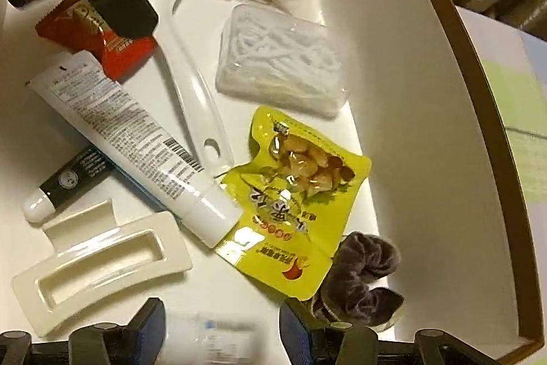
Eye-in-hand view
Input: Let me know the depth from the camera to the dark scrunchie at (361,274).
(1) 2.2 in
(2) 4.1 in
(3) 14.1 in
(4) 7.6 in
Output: 4
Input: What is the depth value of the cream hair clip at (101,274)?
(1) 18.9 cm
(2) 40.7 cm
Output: 1
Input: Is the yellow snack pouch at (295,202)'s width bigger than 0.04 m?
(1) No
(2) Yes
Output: 2
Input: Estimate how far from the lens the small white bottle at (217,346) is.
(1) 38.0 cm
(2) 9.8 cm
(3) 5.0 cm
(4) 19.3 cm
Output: 4
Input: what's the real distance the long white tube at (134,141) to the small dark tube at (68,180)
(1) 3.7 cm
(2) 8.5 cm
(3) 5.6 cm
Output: 1
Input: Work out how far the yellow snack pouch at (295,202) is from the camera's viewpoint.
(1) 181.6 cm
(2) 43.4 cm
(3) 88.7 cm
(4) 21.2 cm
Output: 4
